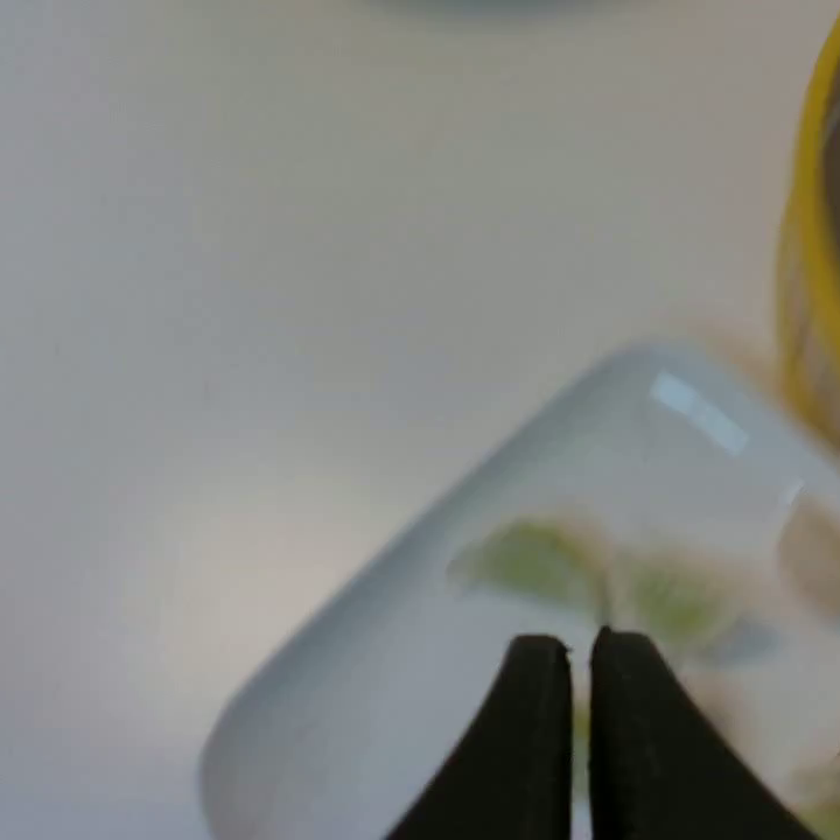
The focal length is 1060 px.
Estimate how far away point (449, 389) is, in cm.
44.9
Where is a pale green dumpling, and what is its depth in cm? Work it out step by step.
Position in the image: (532, 564)
Edge pixels: (473, 546), (603, 581)
Size in pixels = sqrt((603 - 473)^2 + (581 - 546)^2) = 135 px
True size: about 5.2 cm
Depth = focal length * true size / size in pixels = 1060 * 5.2 / 135 = 40.8 cm
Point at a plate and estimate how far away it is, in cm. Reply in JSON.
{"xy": [662, 456], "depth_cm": 40.7}
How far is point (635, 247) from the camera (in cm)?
45.7
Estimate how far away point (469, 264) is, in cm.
47.1
